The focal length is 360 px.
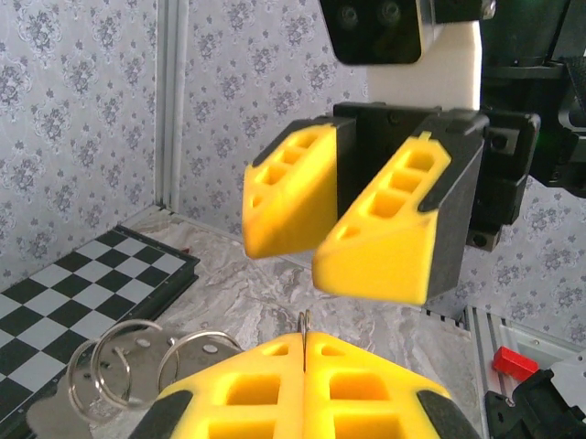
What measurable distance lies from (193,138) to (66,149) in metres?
0.270

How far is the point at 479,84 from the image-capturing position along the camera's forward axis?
5.97 inches

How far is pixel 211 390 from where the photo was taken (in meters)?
0.065

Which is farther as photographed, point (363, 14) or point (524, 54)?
point (524, 54)

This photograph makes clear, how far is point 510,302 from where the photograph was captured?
2.363 feet

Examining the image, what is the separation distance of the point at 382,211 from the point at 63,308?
52.5cm

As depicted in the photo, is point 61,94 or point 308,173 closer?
point 308,173

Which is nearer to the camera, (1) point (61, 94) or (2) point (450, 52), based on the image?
(2) point (450, 52)

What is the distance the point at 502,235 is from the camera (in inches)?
26.34

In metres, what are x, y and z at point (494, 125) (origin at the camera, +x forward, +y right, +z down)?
(0.143, 0.079, -0.038)

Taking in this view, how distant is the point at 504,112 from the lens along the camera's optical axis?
14.2cm

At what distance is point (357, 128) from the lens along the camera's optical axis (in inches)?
6.61

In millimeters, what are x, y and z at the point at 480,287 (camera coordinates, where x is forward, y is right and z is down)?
(728, 373, 138)

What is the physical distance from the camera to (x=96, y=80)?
59.4 centimetres

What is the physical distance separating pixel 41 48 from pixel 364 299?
658 mm

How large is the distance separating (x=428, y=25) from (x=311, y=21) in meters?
0.566

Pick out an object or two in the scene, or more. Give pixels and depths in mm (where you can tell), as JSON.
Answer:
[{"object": "black-and-white checkerboard", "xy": [82, 274], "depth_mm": 549}, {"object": "thin silver keyring", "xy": [305, 320]}]

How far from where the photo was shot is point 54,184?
0.583 m
